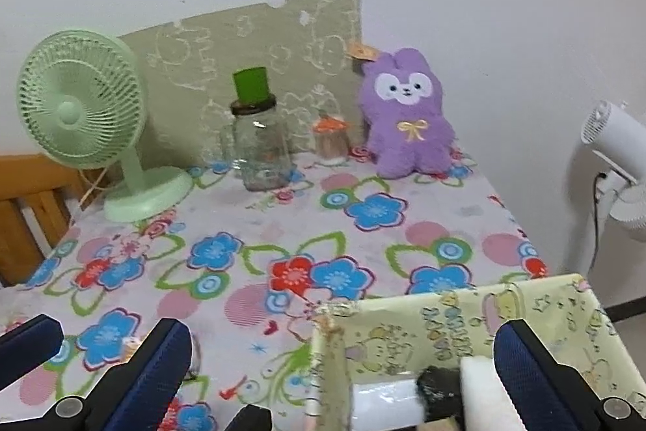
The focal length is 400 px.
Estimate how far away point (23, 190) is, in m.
0.710
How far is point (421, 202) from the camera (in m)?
0.551
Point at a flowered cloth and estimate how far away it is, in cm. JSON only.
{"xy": [241, 265], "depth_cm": 47.2}
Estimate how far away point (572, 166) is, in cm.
78.9
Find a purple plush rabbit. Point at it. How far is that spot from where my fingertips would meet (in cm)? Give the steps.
Where the fingertips would meet: at (345, 323), depth ≈ 12.9 cm
Purple plush rabbit: at (401, 94), depth ≈ 60.1 cm
Ahead = object depth - fingertip depth = 60.1 - 12.9 = 47.2 cm
Right of the fingertips ≈ 9.1 cm
Down from the fingertips ≈ -22.1 cm
Straight-line distance = √(ahead² + right² + down²) = √(47.2² + 9.1² + (-22.1)²) = 52.9 cm
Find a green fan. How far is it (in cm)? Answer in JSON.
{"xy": [79, 88], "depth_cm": 43.4}
